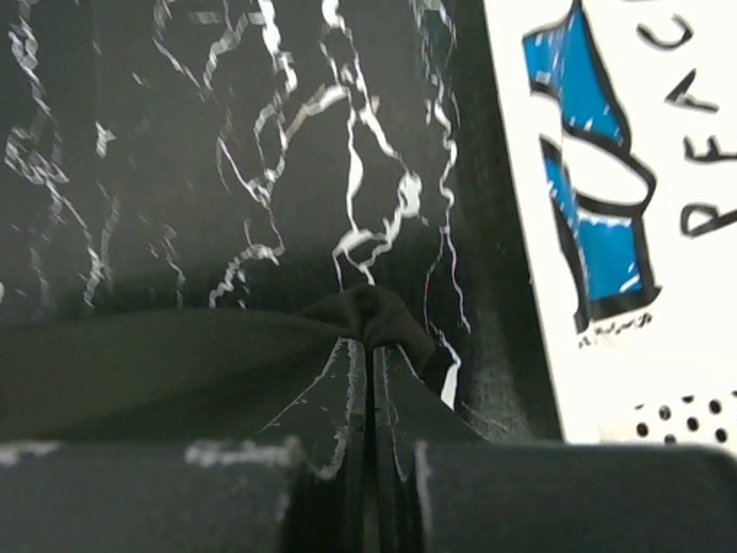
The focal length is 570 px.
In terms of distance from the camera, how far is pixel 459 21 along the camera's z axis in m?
0.28

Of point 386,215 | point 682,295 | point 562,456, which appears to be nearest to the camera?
point 562,456

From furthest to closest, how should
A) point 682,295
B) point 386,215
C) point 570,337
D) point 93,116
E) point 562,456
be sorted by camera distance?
point 93,116 > point 386,215 > point 682,295 > point 570,337 > point 562,456

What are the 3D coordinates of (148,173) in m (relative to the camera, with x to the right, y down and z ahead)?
(-0.110, -0.052, 0.284)

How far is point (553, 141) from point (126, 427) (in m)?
0.21

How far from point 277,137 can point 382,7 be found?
0.09 metres

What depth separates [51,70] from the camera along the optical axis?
0.30 metres

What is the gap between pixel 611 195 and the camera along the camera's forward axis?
0.23m

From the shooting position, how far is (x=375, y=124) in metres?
0.28

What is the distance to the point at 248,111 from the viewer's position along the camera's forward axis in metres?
0.28

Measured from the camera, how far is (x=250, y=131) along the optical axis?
28.3 cm

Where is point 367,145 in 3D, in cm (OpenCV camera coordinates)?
(0.0, -6.4, 27.6)

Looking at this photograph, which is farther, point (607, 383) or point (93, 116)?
point (93, 116)

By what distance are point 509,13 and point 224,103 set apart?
15.3cm

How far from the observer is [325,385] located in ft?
0.35

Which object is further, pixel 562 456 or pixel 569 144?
pixel 569 144

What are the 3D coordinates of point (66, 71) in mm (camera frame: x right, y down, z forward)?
(-159, -108, 298)

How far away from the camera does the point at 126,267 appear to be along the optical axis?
277 millimetres

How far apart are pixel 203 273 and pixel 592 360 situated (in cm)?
17.8

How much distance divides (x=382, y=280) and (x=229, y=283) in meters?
0.07

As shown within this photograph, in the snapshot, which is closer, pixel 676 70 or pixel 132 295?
pixel 676 70

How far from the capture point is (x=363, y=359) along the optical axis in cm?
12.2

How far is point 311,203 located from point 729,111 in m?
0.19
